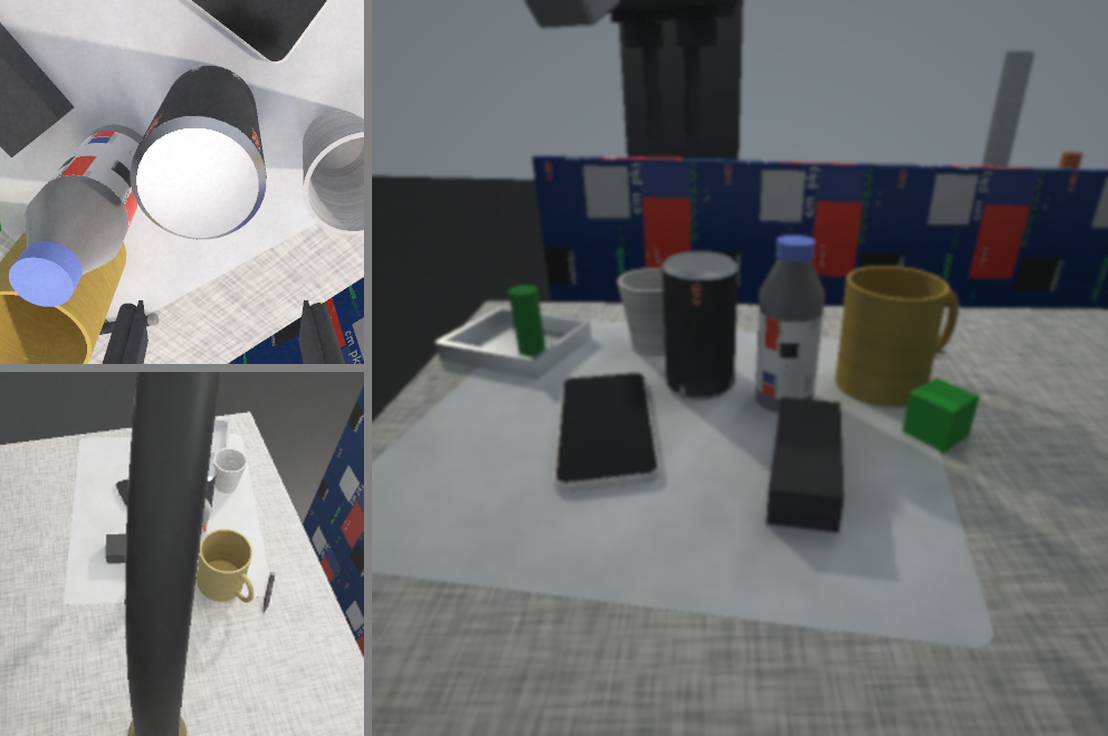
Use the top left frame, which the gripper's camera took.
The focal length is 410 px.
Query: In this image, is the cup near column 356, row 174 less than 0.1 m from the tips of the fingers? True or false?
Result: false
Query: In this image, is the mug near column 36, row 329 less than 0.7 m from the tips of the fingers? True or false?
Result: true
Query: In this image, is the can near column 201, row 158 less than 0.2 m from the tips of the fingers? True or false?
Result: true
